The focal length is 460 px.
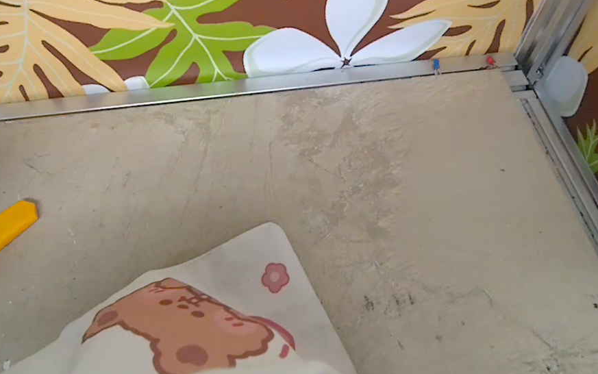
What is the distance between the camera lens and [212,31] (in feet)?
1.542

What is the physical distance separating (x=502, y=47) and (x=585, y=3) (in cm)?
9.4

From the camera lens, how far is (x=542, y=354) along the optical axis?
1.173 feet

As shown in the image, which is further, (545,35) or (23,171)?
(545,35)

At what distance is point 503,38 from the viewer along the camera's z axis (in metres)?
0.545

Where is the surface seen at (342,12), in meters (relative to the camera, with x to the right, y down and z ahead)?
(0.044, -0.168, 0.479)

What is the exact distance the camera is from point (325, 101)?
1.585 ft

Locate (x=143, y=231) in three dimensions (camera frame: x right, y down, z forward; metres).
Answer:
(-0.136, 0.036, 0.397)

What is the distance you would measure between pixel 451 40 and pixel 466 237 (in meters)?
0.236

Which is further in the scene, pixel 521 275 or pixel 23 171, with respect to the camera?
pixel 23 171

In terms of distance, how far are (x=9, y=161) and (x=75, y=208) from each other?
0.089 m

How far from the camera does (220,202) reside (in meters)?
0.415

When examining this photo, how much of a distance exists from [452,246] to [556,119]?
0.800 ft

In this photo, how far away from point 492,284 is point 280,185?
196mm

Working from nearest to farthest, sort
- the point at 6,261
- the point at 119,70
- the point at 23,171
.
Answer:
the point at 6,261 < the point at 23,171 < the point at 119,70

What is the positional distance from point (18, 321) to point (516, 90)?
20.93 inches

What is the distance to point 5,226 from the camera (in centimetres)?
38.3

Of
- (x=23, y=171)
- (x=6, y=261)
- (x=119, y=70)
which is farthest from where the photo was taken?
(x=119, y=70)

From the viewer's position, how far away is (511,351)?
35.7 centimetres

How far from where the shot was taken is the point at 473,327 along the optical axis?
0.366 metres

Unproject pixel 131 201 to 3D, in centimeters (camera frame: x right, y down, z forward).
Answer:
(-15.2, 1.2, 41.3)

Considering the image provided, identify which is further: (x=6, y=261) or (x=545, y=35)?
(x=545, y=35)

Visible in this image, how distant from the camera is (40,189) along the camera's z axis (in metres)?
0.415
